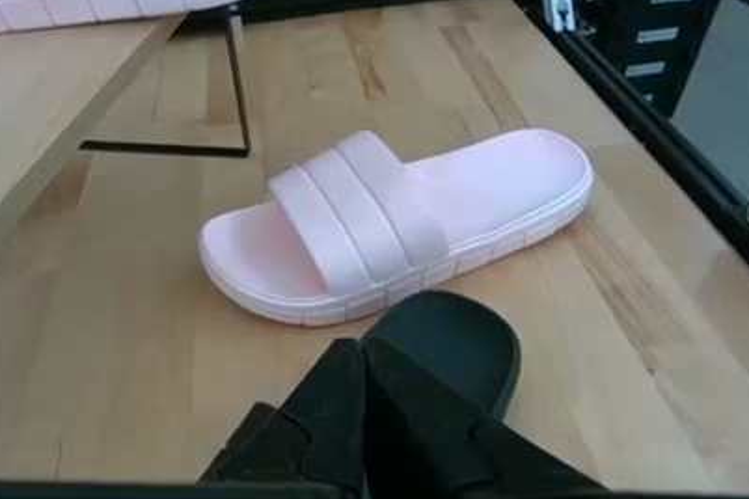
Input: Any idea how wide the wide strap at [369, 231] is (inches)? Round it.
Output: Best guess: 3 in.
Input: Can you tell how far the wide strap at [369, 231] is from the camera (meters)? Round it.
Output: About 0.33 m.
